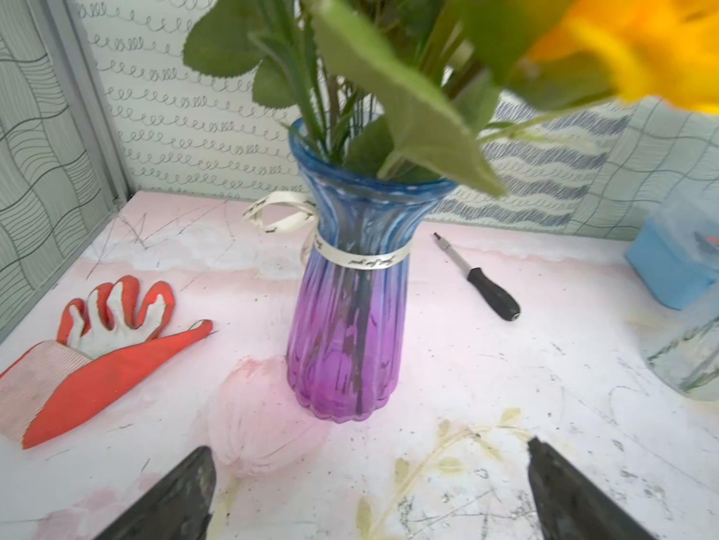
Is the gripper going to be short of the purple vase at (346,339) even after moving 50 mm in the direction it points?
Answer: Yep.
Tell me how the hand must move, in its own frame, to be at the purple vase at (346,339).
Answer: Left 18 mm; down 47 mm; forward 121 mm.
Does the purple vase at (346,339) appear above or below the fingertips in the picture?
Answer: Above.
